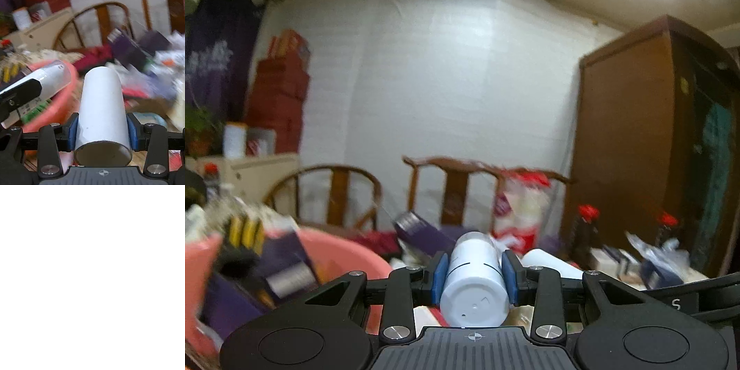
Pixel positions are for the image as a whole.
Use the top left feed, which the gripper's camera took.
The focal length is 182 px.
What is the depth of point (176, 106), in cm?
32.8
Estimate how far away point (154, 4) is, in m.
1.342
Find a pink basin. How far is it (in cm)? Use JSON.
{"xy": [59, 107], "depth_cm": 30.3}
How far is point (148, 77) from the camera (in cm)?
37.0
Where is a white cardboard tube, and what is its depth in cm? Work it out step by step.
Location: (102, 107)
Edges: (78, 117), (126, 116)
Size in the image = sqrt((126 - 78)^2 + (117 - 116)^2) = 48 px
True size: about 3.2 cm
Depth = focal length * true size / size in the image = 182 * 3.2 / 48 = 12.1 cm
